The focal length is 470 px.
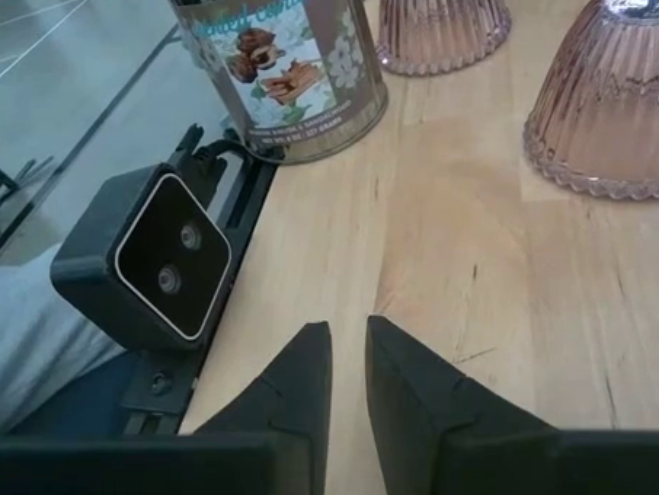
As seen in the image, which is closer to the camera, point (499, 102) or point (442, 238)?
point (442, 238)

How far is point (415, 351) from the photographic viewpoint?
86 mm

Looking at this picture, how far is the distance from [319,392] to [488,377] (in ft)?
0.259

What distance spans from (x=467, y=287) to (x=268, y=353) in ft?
0.225

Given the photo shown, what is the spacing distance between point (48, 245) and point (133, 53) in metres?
1.559

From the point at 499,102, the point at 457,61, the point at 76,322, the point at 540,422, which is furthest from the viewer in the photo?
the point at 76,322

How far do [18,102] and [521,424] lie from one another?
3.463 meters

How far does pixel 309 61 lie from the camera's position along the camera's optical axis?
0.190 metres

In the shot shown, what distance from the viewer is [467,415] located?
0.208 ft

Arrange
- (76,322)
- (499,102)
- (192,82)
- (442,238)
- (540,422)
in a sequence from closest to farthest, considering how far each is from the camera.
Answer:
(540,422) < (442,238) < (499,102) < (76,322) < (192,82)

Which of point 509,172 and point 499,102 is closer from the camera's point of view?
point 509,172

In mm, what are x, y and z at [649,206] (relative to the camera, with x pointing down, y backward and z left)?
(-13, -153, -100)

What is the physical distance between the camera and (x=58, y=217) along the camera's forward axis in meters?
1.771

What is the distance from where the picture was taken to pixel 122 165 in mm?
1871

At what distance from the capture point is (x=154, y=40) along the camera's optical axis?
2.762 metres

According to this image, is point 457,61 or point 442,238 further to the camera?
point 457,61

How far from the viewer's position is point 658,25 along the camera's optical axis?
5.19 inches

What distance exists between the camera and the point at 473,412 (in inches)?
2.53

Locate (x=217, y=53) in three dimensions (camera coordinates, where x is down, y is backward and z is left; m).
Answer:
(-0.077, -0.187, 0.045)

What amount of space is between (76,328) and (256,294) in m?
0.478

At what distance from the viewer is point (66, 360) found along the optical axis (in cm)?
55.2

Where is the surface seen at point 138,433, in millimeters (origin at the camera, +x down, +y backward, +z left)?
(61, -151, 63)

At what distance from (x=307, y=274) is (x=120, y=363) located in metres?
0.476
